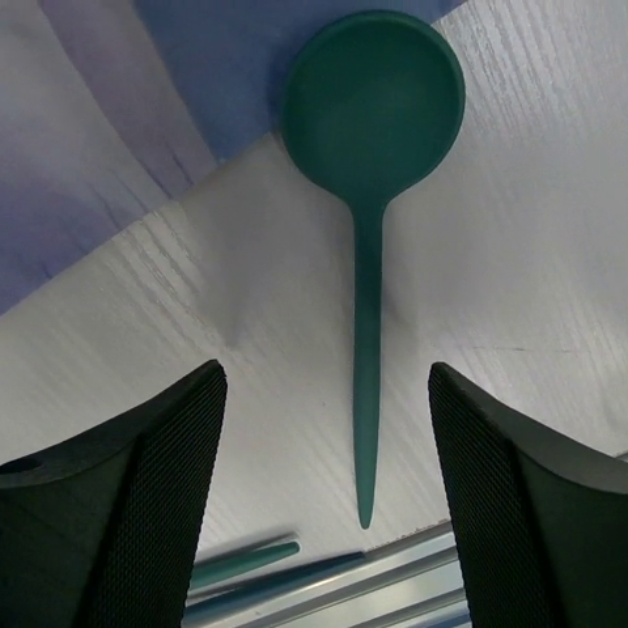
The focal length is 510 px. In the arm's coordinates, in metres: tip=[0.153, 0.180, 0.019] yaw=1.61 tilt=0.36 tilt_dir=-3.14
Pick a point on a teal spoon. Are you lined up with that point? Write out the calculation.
Teal spoon: pixel (374, 98)
Spot straight below the gripper: (324, 355)
Gap right in the picture ~ 0.011 m
Gap up in the picture ~ 0.075 m
Picture right, in the arm's axes = (cos(yaw), sin(yaw)) = (cos(1.61), sin(1.61)) = (-0.039, 0.999)
Picture up, in the arm's axes = (-sin(yaw), cos(yaw)) = (-0.999, -0.039)
Move = gap right * picture right + gap up * picture up = 0.011 * (-0.039, 0.999) + 0.075 * (-0.999, -0.039) = (-0.075, 0.008) m
New position = tip + move = (0.153, 0.180) + (-0.075, 0.008) = (0.078, 0.188) m
Distance to move = sqrt((-0.075)**2 + 0.008**2) = 0.075 m
Lined up (within 0.02 m)? 0.075 >= 0.02, so no
